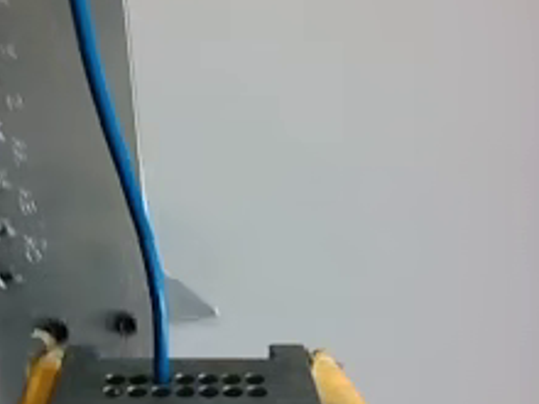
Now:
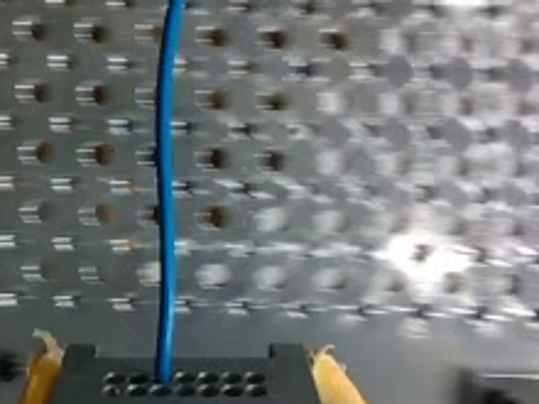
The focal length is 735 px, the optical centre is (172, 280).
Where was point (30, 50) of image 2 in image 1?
out of view
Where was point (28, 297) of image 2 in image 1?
out of view
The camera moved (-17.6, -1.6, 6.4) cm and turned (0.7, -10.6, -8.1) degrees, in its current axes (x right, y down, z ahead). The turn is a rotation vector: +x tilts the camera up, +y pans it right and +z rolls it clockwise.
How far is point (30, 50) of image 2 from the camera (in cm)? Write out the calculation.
Same point in image 1: out of view, so can't triangulate
Estimated depth ~ 24.6 cm
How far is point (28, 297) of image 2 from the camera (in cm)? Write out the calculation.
Same point in image 1: out of view, so can't triangulate
Estimated depth ~ 25.5 cm
